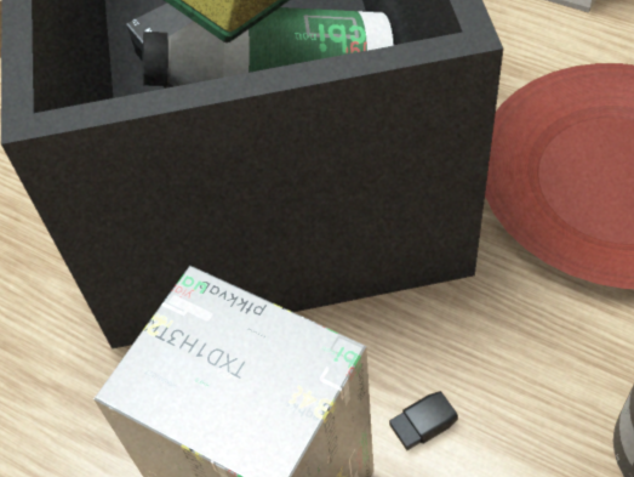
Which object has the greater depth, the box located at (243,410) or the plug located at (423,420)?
The more distant is the plug.

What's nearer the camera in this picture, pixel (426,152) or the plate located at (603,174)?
Pretty sure it's pixel (426,152).

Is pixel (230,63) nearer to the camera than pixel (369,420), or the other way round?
pixel (369,420)

